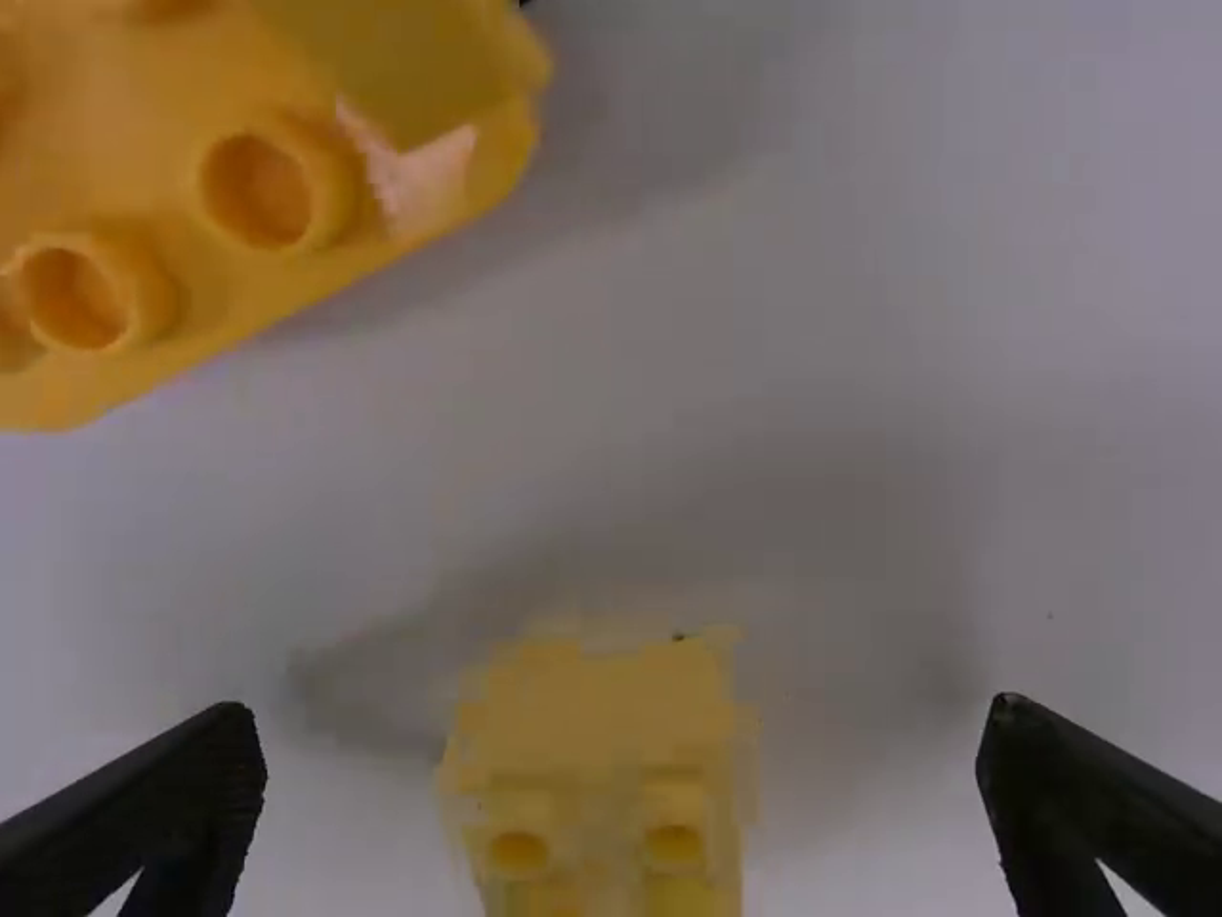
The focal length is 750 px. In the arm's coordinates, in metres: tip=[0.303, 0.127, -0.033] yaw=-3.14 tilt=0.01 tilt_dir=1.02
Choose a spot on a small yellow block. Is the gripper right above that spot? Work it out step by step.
Small yellow block: at (602, 755)
Spot straight below the gripper: (618, 742)
Error right in the picture ≈ -0.002 m
Error up in the picture ≈ 0.012 m
Picture right, in the arm's axes = (cos(yaw), sin(yaw)) = (cos(-3.14), sin(-3.14)) = (-1.000, -0.002)
Picture up, in the arm's axes = (-sin(yaw), cos(yaw)) = (0.002, -1.000)
Move = error right · picture right + error up · picture up = -0.002 · (-1.000, -0.002) + 0.012 · (0.002, -1.000) = (0.002, -0.012) m
Goal = tip + move = (0.303, 0.127) + (0.002, -0.012) = (0.305, 0.115) m
Length of the move = √(0.002² + (-0.012)²) = 0.012 m
Lined up (within 0.02 m)? 0.012 < 0.02, so yes
